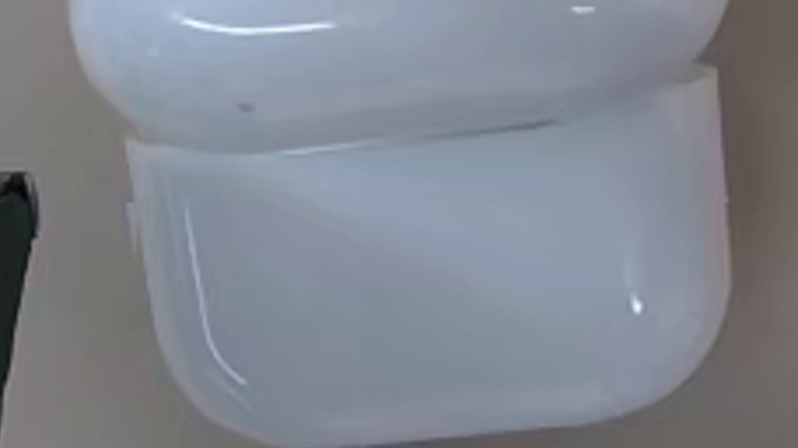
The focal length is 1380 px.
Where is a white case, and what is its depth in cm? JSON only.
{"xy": [414, 145], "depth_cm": 11.0}
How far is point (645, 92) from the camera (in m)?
0.107
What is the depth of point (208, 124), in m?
0.106
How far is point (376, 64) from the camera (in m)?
0.102
